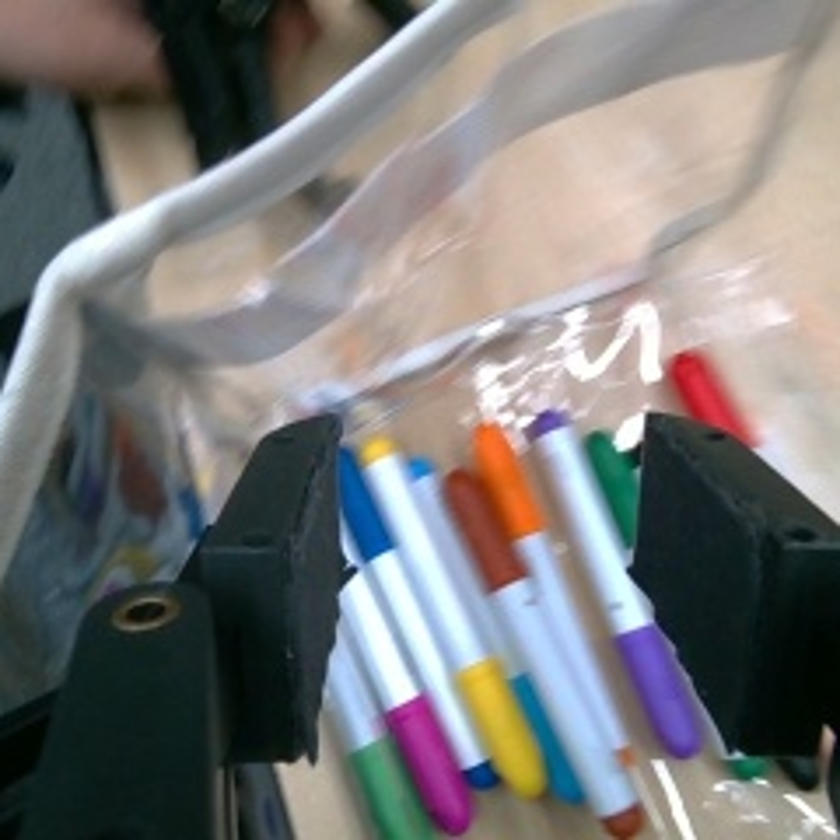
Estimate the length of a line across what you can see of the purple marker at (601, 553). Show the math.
Real size ≈ 13.4 cm
Opposite edges: (540, 414), (691, 753)
Size in the image = √((691 − 540)² + (753 − 414)²) = 371 px
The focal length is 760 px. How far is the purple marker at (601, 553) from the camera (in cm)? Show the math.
Distance from the camera = focal length × real size ÷ size in the image = 760 × 13.4 ÷ 371 = 27.5 cm
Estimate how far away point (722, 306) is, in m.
0.327
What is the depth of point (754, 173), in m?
0.348
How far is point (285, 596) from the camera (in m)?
0.073
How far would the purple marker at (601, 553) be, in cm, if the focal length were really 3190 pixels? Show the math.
Distance from the camera = focal length × real size ÷ size in the image = 3190 × 13.4 ÷ 371 = 115.2 cm
